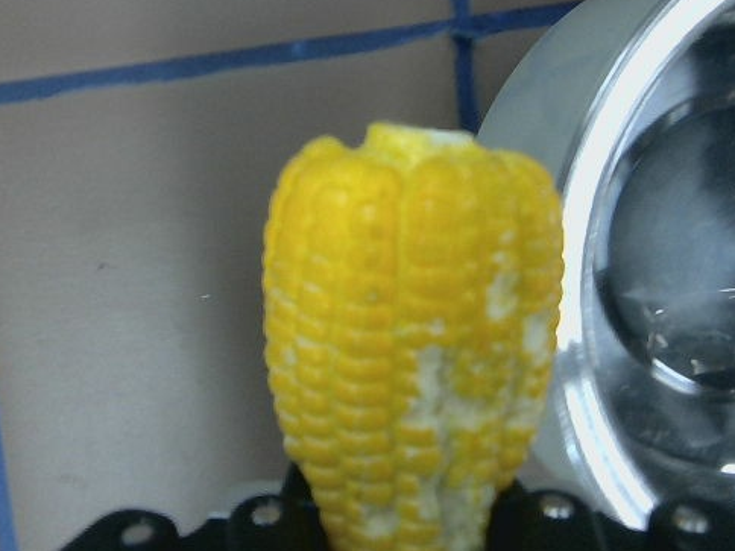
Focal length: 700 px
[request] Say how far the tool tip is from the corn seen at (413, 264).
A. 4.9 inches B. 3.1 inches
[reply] B.
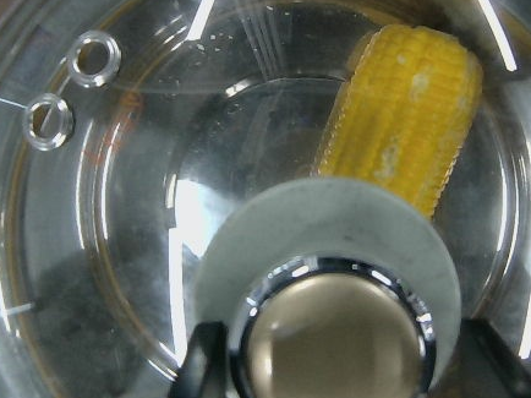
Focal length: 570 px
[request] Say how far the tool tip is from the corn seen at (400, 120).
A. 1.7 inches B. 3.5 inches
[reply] B.
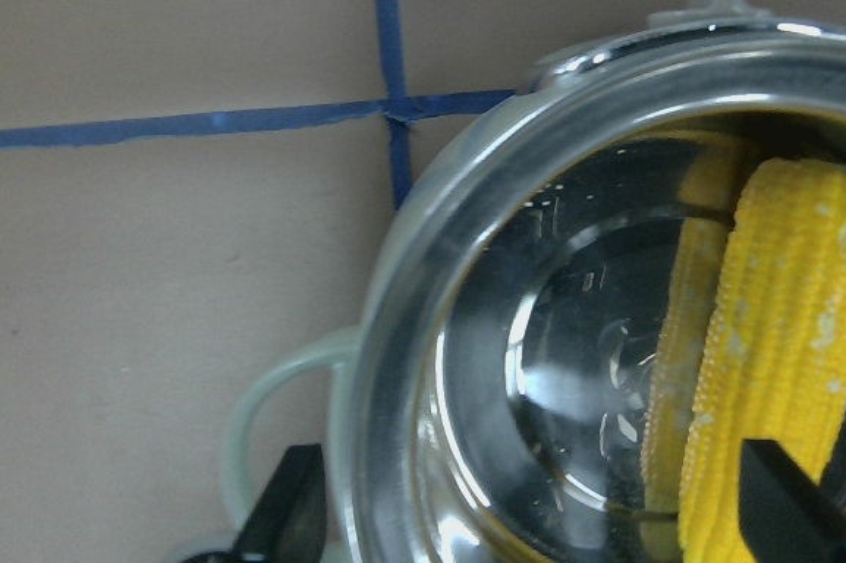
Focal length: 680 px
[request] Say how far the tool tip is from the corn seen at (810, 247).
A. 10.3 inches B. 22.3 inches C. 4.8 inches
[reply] C.
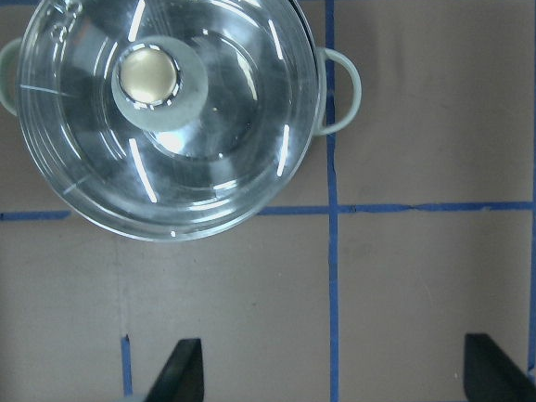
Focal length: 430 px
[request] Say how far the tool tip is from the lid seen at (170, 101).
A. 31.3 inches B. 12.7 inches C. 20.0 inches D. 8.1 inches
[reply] D.
